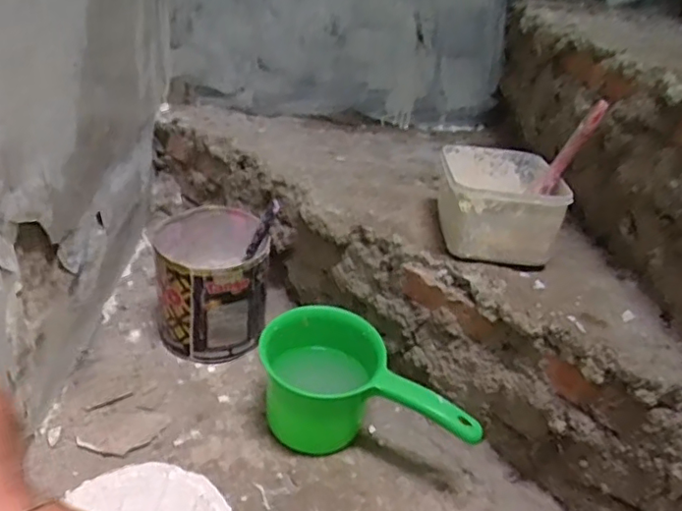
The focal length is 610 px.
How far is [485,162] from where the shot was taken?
0.793 meters

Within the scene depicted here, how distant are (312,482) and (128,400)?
241mm

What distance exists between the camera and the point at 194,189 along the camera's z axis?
994 mm

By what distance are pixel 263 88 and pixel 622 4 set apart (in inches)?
24.10

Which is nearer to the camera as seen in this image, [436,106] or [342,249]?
[342,249]

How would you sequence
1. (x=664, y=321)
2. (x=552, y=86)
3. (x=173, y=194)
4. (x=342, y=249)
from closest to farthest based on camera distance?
1. (x=664, y=321)
2. (x=342, y=249)
3. (x=552, y=86)
4. (x=173, y=194)

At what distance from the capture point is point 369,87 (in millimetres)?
1056

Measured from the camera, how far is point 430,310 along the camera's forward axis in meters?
0.692

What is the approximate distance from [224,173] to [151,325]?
0.254m

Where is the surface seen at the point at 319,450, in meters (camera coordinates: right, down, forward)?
(-0.024, 0.219, 0.681)

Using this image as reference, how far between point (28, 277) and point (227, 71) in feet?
1.785

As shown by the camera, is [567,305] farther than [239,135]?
No

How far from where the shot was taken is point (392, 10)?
3.234 feet

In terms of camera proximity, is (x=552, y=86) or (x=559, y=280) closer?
(x=559, y=280)

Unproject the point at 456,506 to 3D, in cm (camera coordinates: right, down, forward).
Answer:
(12.4, 26.9, 64.9)

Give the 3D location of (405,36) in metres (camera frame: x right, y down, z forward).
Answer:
(0.107, -0.363, 1.005)

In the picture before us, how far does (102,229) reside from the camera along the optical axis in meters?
0.787

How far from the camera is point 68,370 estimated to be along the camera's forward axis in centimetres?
73.2

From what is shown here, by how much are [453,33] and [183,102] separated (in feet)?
1.541

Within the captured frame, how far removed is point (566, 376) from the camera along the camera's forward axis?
58.7 centimetres

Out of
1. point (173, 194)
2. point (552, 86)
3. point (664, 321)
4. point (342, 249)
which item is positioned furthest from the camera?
point (173, 194)

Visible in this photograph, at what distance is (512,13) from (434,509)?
77.1 cm

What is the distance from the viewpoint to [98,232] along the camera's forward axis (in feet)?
2.548
